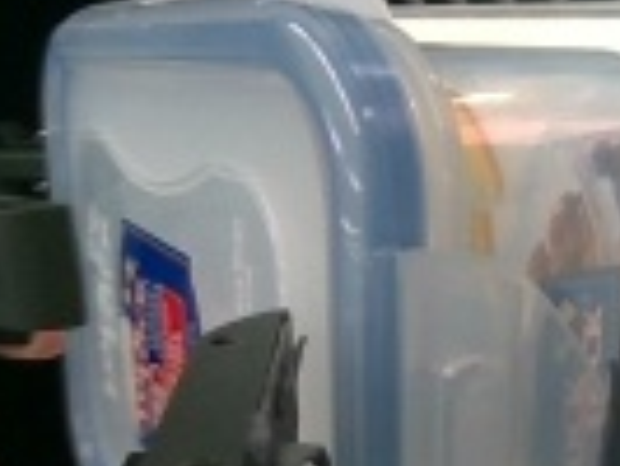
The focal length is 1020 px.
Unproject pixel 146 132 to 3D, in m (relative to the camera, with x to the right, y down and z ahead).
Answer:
(-0.027, -0.017, 0.177)

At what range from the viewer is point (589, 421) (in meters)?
0.121

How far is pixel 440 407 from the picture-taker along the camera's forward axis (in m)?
0.100

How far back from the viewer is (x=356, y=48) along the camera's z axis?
0.329 ft

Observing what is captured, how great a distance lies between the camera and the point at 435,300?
3.84 inches

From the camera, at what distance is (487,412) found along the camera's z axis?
10.6 centimetres

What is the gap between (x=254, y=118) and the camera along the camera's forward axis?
0.127m

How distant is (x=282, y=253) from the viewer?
0.412ft

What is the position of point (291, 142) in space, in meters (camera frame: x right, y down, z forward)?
(-0.002, -0.010, 0.114)

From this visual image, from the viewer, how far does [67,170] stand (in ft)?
0.700

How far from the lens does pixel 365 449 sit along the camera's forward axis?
3.84 inches

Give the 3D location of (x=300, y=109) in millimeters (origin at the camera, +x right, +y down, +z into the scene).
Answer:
(-1, -13, 107)
